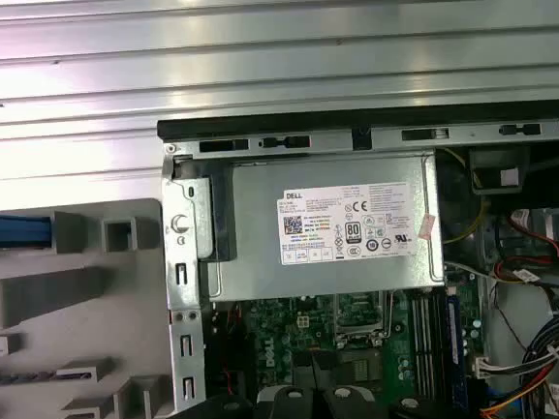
### Range to the spot at pixel (16, 322)? Answer in inches. Just the number.
9.5

### please estimate depth for the blue strip at (13, 230)
Answer in inches. Just the number.
11.4

### Distance between the spot at pixel (277, 3) and the blue strip at (13, 230) please
Answer in inches. Just the number.
12.5

### Can you tell how far the spot at pixel (398, 250) is from the camera? Answer in inches. Just the number.
8.6

